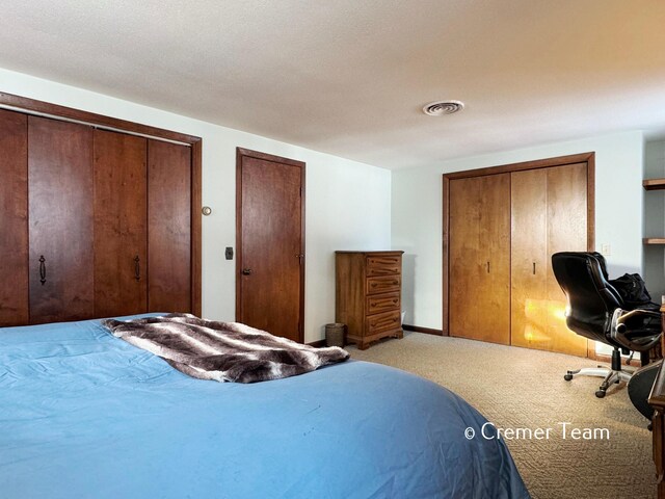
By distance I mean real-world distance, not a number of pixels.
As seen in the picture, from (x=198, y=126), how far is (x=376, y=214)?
2708 millimetres

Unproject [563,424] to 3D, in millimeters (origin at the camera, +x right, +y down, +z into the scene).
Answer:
(1468, 1111, 2465)

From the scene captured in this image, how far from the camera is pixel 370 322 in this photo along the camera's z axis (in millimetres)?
4426

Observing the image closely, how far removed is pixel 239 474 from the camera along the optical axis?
0.76 m

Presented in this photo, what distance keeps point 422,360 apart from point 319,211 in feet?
6.48

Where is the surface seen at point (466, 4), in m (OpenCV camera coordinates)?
(0.60, -1.10, 1.74)

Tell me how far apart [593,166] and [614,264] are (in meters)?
0.99

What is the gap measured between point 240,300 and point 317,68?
2.22 meters

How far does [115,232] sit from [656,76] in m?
3.86

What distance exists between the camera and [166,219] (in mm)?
3207

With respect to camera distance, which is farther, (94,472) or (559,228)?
(559,228)

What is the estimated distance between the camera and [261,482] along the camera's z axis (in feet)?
2.47

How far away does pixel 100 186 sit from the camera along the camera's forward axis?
9.39 feet

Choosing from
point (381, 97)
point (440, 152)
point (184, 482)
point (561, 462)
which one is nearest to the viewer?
point (184, 482)

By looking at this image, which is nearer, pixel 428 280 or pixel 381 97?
pixel 381 97

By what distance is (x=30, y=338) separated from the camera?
178cm

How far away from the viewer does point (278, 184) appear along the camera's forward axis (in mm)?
4062

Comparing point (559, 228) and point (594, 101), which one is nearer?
point (594, 101)

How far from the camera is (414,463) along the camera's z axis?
921mm

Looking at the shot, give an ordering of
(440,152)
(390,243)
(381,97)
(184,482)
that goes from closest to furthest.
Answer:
(184,482), (381,97), (440,152), (390,243)

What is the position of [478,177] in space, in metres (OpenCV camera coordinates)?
(1.77, -0.88, 4.71)

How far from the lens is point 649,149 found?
4.12m

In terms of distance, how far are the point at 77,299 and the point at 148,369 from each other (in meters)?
1.81
